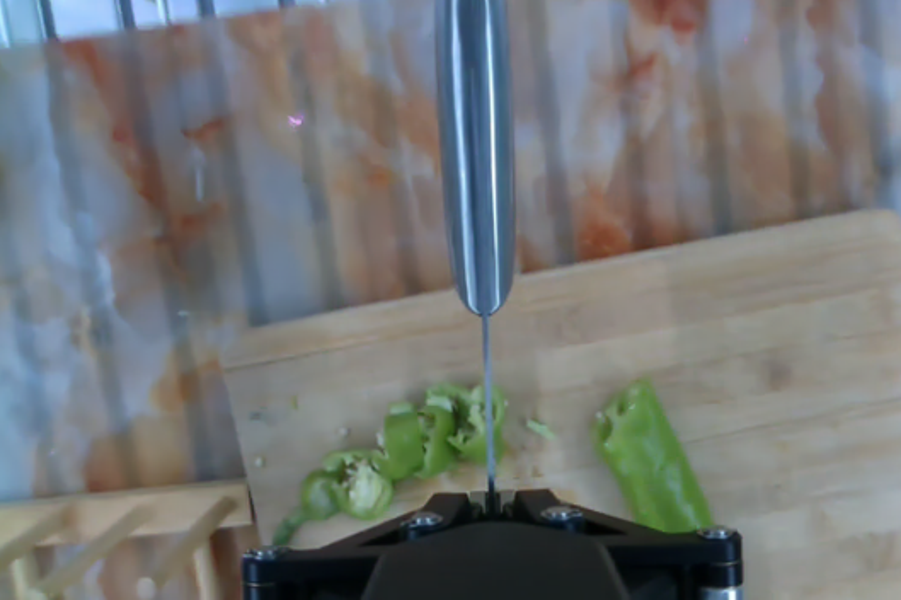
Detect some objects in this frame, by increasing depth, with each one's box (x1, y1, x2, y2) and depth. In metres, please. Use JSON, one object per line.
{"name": "green pepper", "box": [376, 402, 424, 481], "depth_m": 0.362}
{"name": "green pepper", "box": [416, 389, 456, 479], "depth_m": 0.368}
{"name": "chopped green pepper piece", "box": [301, 469, 339, 520], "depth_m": 0.369}
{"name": "green pepper", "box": [273, 470, 339, 545], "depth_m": 0.369}
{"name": "green pepper", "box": [593, 380, 712, 534], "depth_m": 0.370}
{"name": "green pepper", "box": [322, 450, 393, 520], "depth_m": 0.372}
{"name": "green pepper", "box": [448, 387, 506, 464], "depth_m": 0.374}
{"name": "chopped green pepper piece", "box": [426, 384, 470, 412], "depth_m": 0.378}
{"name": "chopped green pepper piece", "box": [271, 506, 310, 545], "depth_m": 0.386}

